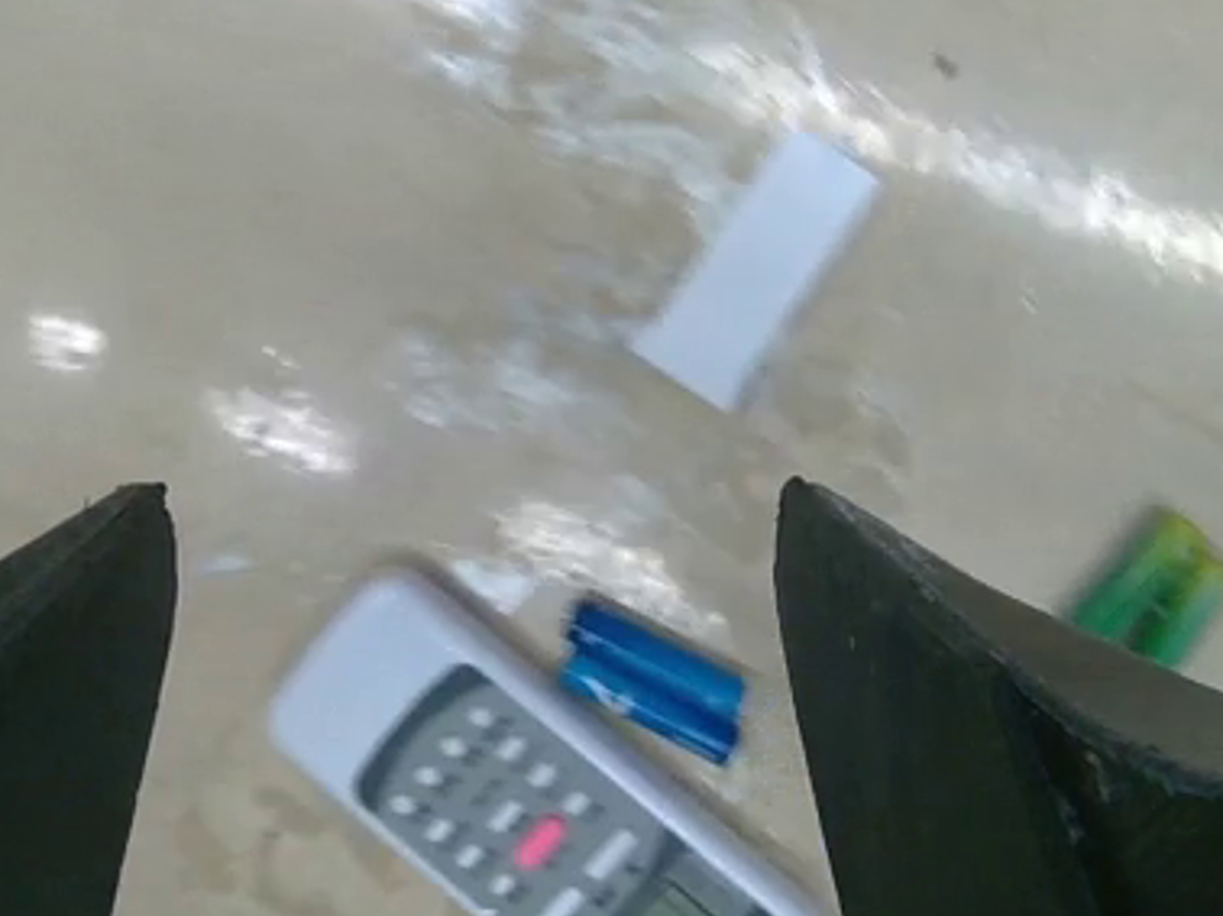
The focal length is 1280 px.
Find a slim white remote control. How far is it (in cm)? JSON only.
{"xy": [509, 791], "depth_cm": 28.9}
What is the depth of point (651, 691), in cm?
28.9
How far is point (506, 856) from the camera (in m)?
0.29
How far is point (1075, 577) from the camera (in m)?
0.28
